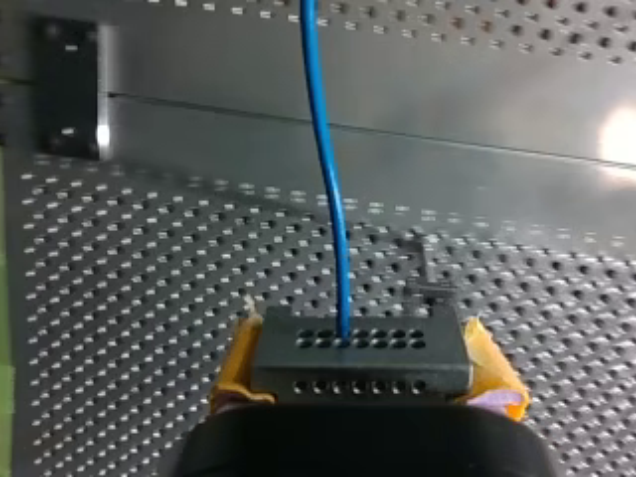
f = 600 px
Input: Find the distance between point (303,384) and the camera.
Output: 11.9 cm.
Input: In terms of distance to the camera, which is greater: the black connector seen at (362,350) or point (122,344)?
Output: Point (122,344).
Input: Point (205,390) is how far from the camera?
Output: 51.1 cm.
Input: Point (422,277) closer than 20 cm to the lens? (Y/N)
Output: N.
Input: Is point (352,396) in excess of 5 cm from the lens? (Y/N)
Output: Y.
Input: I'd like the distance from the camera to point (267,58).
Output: 43.4 cm.
